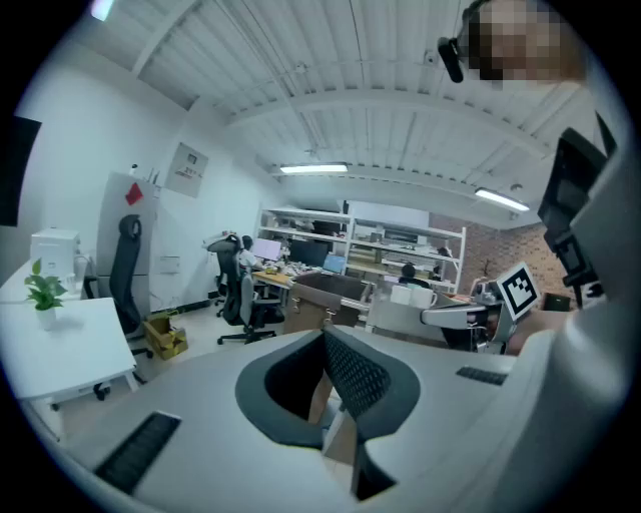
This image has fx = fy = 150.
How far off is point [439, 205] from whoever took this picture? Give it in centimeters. 263.8 centimeters.
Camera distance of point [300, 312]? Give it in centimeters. 52.5 centimeters.
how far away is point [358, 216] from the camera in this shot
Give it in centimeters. 250.0 centimeters.
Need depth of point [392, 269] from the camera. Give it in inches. 88.2 inches.
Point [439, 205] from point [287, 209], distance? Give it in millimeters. 3150 millimeters.
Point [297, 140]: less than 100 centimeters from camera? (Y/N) N.
